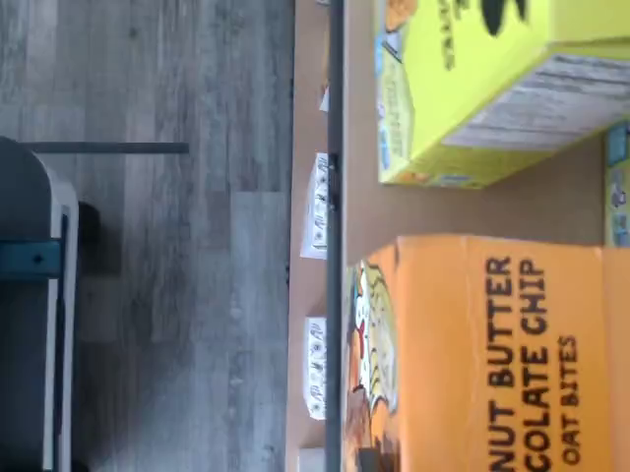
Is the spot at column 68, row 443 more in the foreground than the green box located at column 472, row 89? No.
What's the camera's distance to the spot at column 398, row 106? 23.8cm.
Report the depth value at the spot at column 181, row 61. 101.2cm.
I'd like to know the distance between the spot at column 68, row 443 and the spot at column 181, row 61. 63.1cm.
